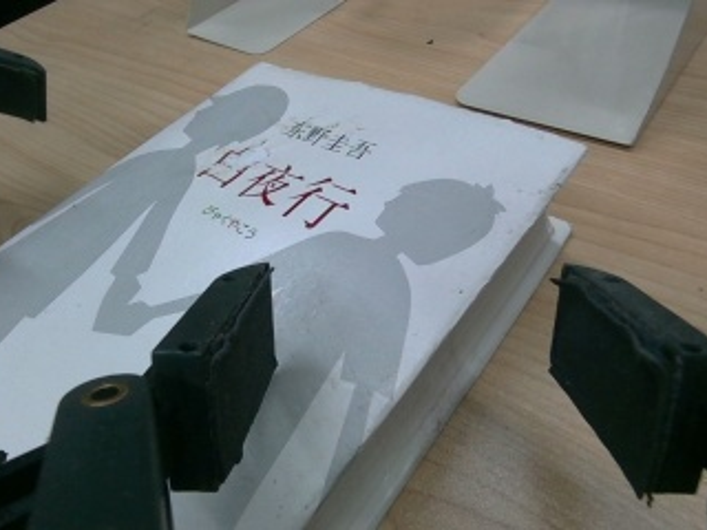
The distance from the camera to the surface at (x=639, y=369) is 0.068m.
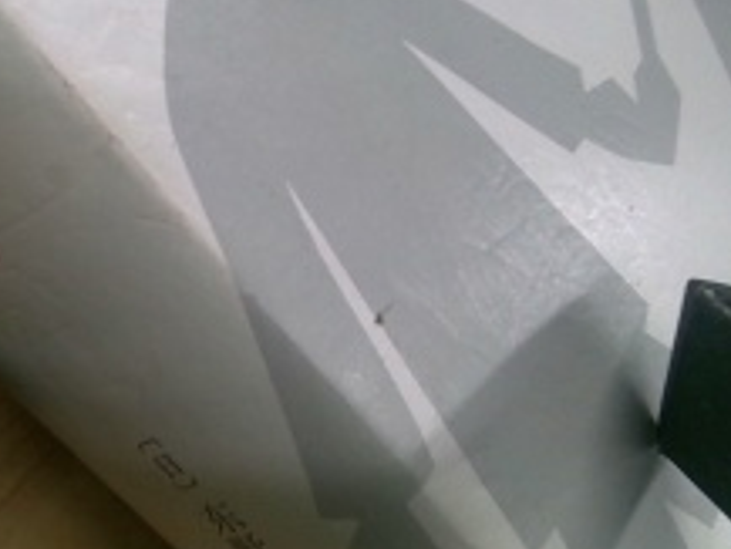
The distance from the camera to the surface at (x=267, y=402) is 0.063m.
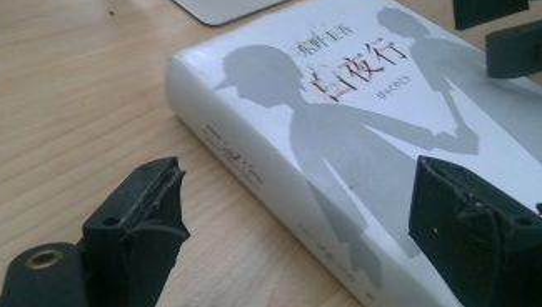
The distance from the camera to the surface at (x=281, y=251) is 0.155m.
